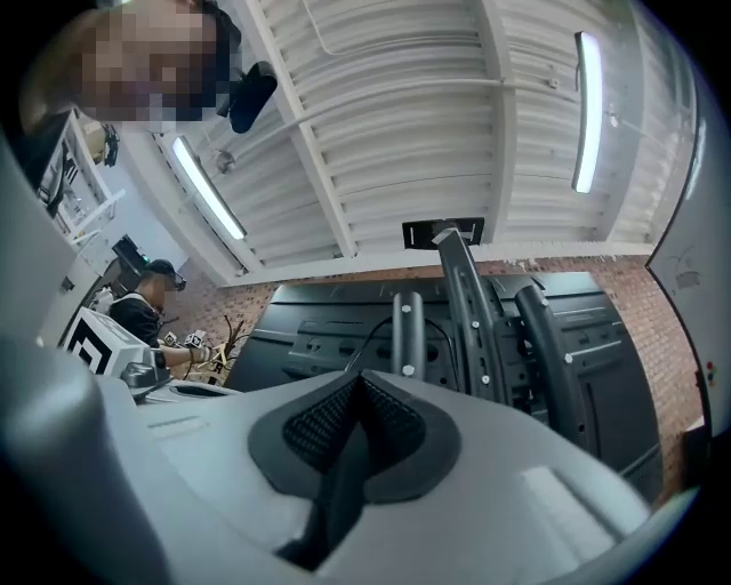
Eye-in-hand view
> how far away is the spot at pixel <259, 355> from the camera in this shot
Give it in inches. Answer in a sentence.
The spot at pixel <259, 355> appears at a camera distance of 16.1 inches.
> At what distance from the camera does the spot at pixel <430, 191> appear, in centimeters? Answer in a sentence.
Seen from the camera, the spot at pixel <430, 191> lies at a depth of 135.9 centimeters.
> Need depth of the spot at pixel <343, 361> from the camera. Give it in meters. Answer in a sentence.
The distance between the lens and the spot at pixel <343, 361> is 0.266 meters.
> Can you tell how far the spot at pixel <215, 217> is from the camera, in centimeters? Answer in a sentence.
From the viewpoint of this photo, the spot at pixel <215, 217> is 172.6 centimeters away.
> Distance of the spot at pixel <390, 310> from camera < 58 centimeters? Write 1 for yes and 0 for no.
1
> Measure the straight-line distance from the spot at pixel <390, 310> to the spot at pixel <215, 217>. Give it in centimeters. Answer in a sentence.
The spot at pixel <390, 310> and the spot at pixel <215, 217> sit about 255.8 centimeters from each other.
